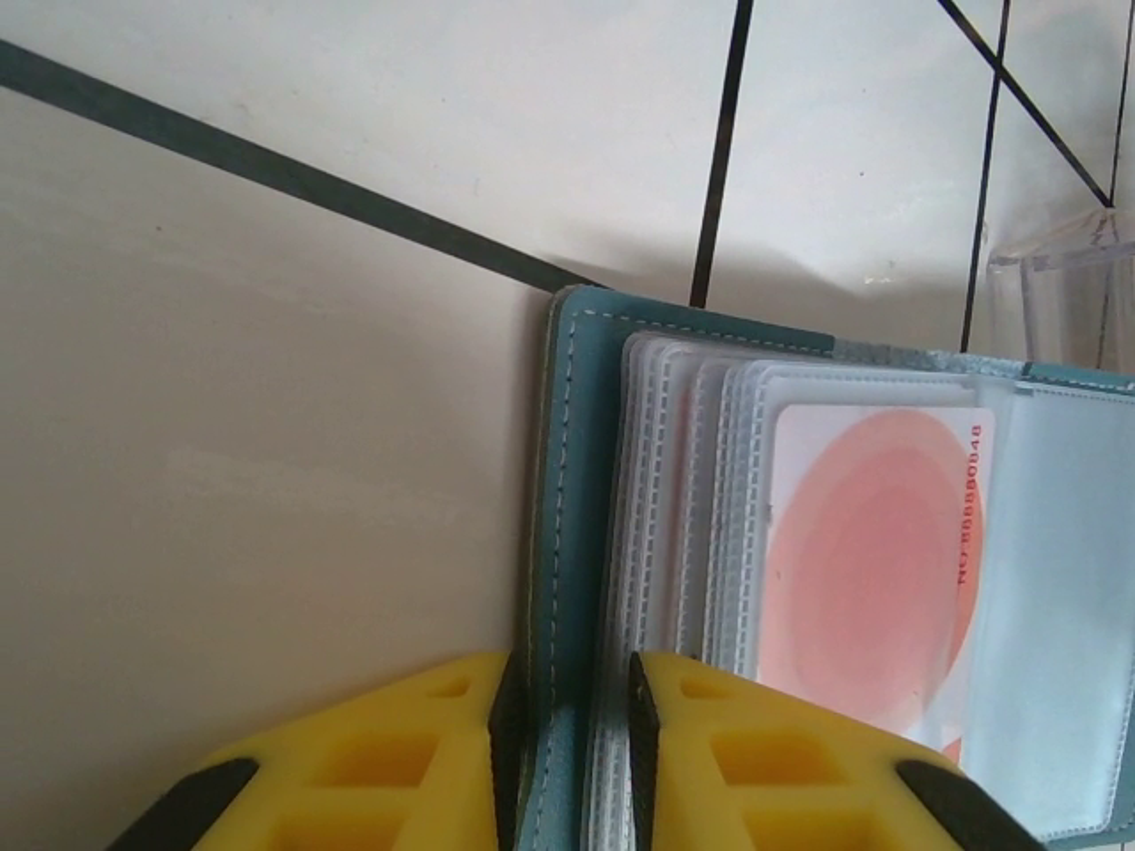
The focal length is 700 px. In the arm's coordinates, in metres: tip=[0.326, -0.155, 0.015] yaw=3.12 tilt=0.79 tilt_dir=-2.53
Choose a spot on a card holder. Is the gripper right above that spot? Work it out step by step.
Card holder: pixel (1073, 518)
Where the gripper would land: (573, 684)
Error right in the picture ≈ 0.102 m
Error up in the picture ≈ 0.016 m
Picture right, in the arm's axes = (cos(yaw), sin(yaw)) = (cos(3.12), sin(3.12)) = (-1.000, 0.022)
Picture up, in the arm's axes = (-sin(yaw), cos(yaw)) = (-0.022, -1.000)
Move = error right · picture right + error up · picture up = 0.102 · (-1.000, 0.022) + 0.016 · (-0.022, -1.000) = (-0.102, -0.014) m
Goal = tip + move = (0.326, -0.155) + (-0.102, -0.014) = (0.224, -0.169) m
Distance to move = √((-0.102)² + (-0.014)²) = 0.103 m
Lined up (within 0.02 m)? 0.103 ≥ 0.02, so no
